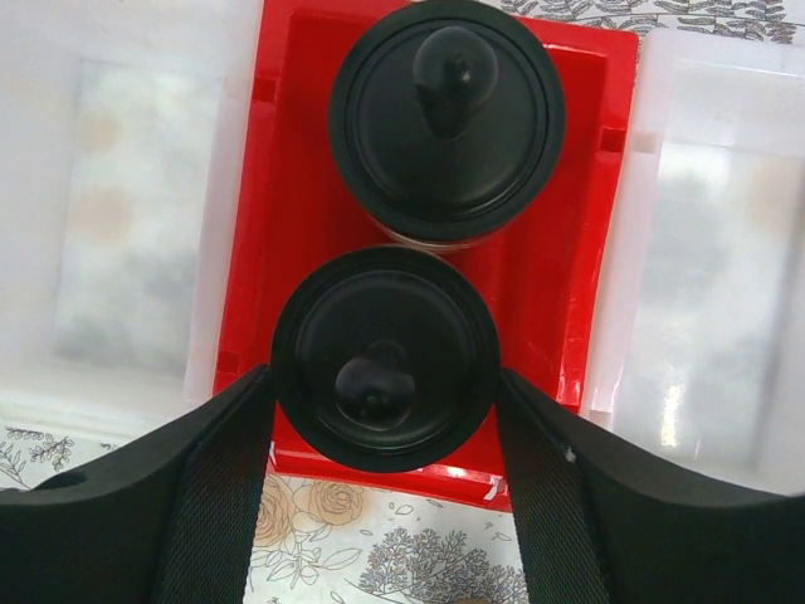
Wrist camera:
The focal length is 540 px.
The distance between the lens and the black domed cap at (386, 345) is 12.1 cm.
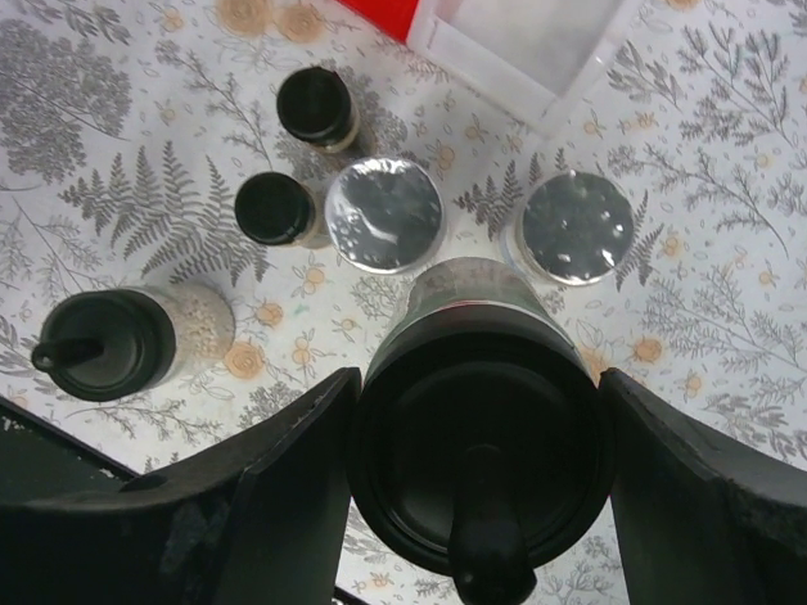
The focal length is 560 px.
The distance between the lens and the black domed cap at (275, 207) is 30.5 cm.
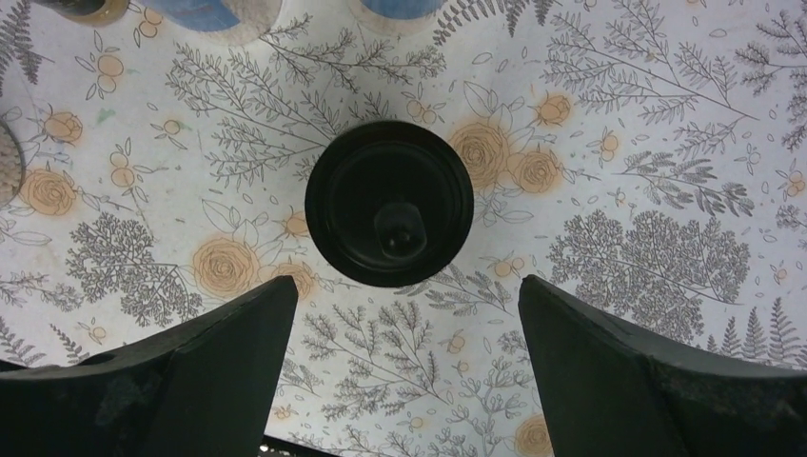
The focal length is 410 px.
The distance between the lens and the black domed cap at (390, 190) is 14.5 cm.
